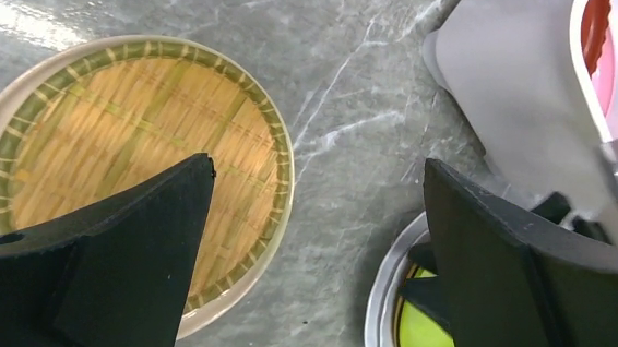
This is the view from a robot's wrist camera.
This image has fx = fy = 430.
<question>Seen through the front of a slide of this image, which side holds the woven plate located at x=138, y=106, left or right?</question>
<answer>left</answer>
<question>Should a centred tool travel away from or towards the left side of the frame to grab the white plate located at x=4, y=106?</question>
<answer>towards</answer>
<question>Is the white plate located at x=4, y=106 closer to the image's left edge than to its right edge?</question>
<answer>yes</answer>
